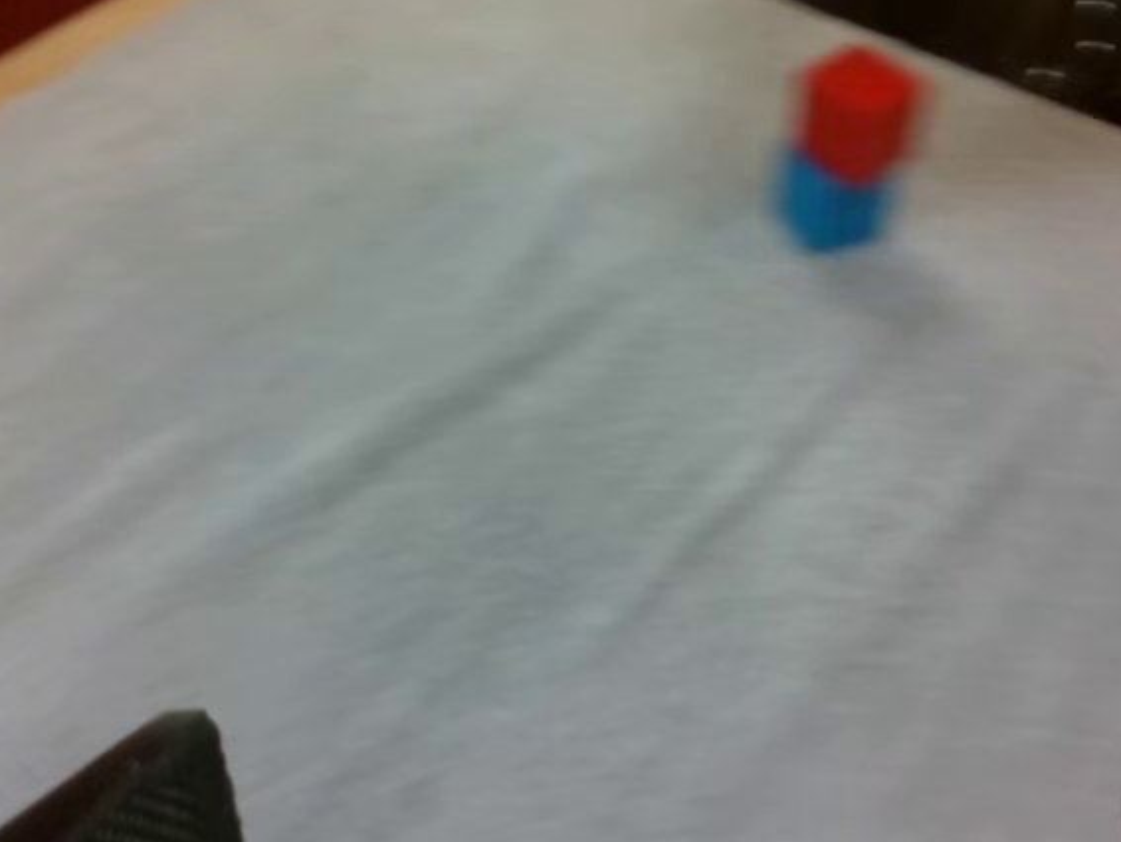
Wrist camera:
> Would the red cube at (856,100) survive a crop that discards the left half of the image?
Yes
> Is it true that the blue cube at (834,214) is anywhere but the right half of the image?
No
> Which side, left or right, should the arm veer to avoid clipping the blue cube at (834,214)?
Left
